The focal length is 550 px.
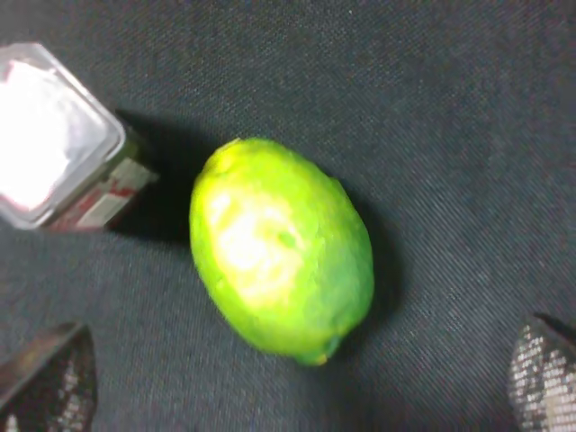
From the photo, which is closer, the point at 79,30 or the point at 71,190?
the point at 71,190

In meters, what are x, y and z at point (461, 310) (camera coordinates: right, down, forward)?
(0.076, 0.042, 0.244)

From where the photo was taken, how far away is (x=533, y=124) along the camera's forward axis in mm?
247

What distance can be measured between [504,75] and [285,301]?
149mm

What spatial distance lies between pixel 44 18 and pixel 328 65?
120 mm

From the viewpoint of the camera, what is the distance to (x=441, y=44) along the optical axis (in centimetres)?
24.4

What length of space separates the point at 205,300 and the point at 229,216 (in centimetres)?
7.0

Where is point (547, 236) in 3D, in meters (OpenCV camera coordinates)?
(0.115, 0.009, 0.247)

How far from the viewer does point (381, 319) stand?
241mm

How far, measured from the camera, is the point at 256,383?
0.24 metres

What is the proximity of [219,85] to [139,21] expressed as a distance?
42 millimetres

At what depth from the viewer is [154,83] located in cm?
23.4

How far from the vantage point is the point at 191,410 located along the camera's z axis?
0.23 metres

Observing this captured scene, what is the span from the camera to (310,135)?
9.43 inches

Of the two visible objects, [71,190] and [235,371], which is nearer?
[71,190]

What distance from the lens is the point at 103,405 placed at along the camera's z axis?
0.761 ft

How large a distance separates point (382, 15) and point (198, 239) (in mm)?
132

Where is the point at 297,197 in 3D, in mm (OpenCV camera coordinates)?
(2, -6, 179)

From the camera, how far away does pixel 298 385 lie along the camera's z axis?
9.38 inches

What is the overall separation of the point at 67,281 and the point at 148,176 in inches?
2.53
